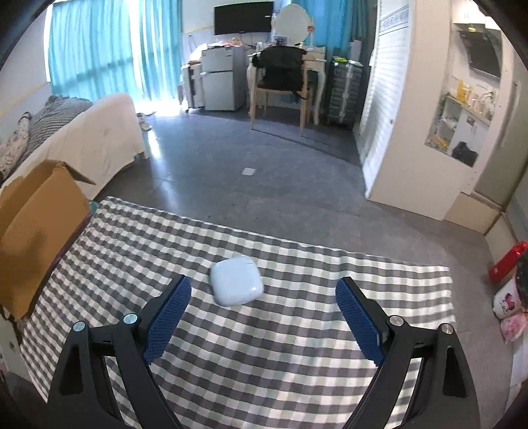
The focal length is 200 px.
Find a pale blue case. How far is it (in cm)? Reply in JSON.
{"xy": [237, 280], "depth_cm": 18.5}
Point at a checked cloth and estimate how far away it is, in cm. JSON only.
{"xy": [297, 346], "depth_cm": 15.8}
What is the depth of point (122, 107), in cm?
96.6
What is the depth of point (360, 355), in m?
0.143
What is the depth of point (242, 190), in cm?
110.1
